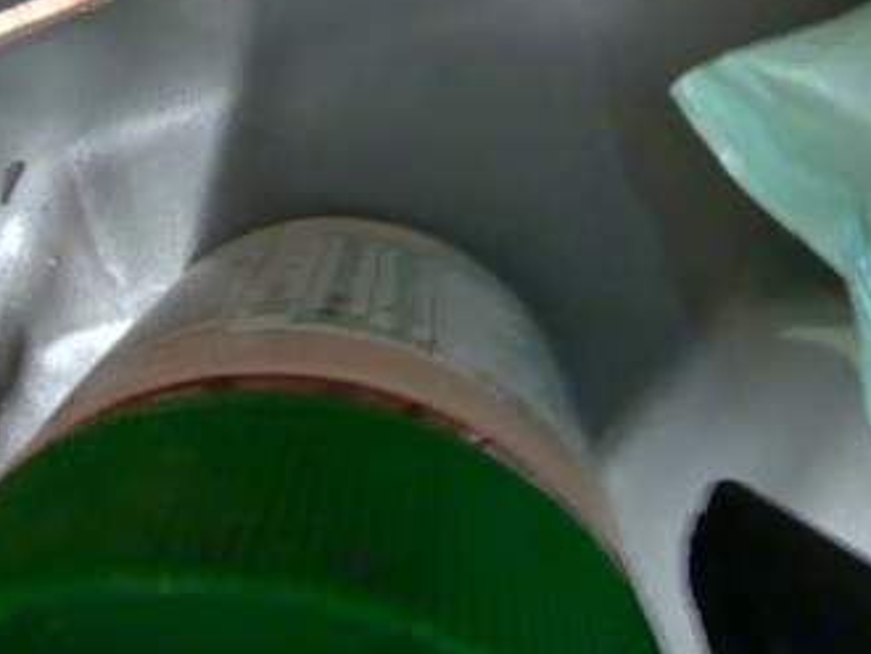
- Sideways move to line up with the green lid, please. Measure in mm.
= 4 left
